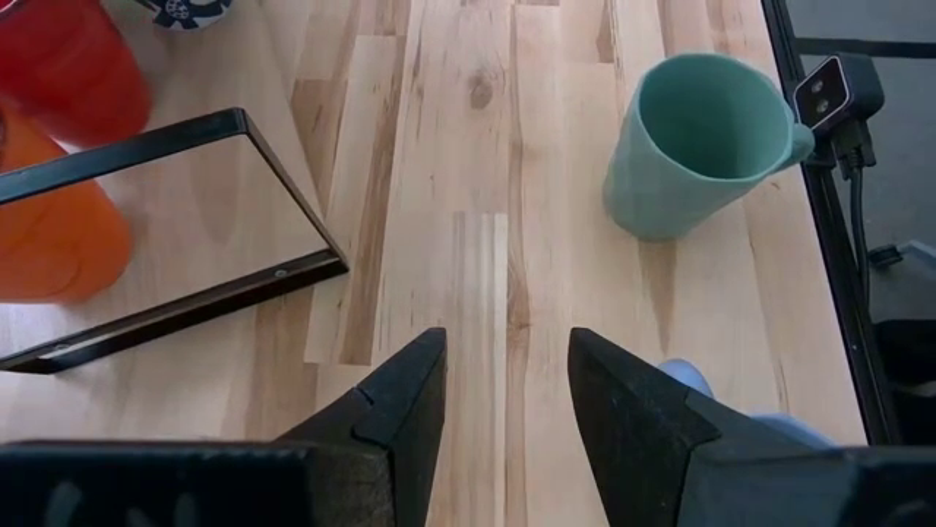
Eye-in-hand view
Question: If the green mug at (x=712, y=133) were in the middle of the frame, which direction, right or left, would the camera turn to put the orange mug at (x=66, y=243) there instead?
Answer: Left.

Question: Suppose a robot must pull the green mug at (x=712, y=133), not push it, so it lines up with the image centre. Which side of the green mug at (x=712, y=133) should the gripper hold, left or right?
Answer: Left.

